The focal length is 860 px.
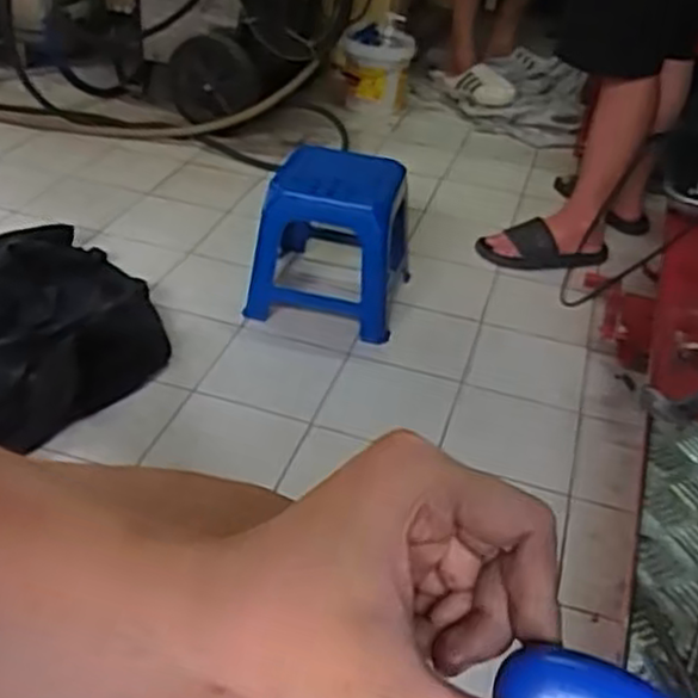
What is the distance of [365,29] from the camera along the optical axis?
2353 millimetres

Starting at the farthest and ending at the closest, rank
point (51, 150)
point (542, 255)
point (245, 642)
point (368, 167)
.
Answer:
point (51, 150)
point (542, 255)
point (368, 167)
point (245, 642)

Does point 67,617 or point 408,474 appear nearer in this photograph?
point 408,474

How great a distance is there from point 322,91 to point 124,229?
1010 mm

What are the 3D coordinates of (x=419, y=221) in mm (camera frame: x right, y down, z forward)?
(157, -287, 1913)

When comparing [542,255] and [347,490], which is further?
[542,255]

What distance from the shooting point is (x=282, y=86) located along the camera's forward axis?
2080 mm

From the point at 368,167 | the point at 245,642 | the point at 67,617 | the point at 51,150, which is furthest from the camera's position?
the point at 51,150

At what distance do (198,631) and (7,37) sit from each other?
2666mm

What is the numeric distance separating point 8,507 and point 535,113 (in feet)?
7.70

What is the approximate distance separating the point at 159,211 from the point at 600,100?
939 mm

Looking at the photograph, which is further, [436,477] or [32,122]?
[32,122]

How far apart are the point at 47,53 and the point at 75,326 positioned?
136.5 cm

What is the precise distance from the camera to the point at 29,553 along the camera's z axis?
30.2cm

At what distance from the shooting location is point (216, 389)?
141.0cm

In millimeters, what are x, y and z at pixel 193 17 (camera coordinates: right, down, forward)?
(-390, -835, 2130)

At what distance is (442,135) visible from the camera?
7.959 ft

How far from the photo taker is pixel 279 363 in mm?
1463

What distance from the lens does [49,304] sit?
4.804 feet

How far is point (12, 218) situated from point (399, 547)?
5.421 ft

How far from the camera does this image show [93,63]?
8.388 ft

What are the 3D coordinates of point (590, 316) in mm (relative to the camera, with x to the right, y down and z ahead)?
(449, -62, 1602)

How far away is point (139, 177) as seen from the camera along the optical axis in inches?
78.16
